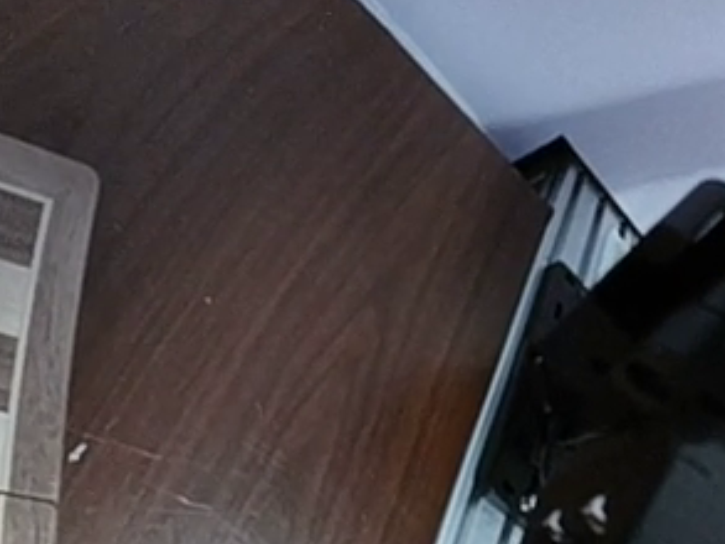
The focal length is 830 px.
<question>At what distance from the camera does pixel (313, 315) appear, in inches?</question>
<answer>17.1 inches.</answer>
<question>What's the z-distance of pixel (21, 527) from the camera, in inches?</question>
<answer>10.8 inches.</answer>
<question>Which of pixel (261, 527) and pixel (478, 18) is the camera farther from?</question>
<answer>Pixel (478, 18).</answer>
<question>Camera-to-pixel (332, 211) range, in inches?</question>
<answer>18.5 inches.</answer>
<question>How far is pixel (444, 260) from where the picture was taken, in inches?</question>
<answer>20.3 inches.</answer>
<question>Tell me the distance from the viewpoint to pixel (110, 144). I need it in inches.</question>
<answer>15.5 inches.</answer>
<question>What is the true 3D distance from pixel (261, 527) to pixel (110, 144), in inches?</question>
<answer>7.6 inches.</answer>
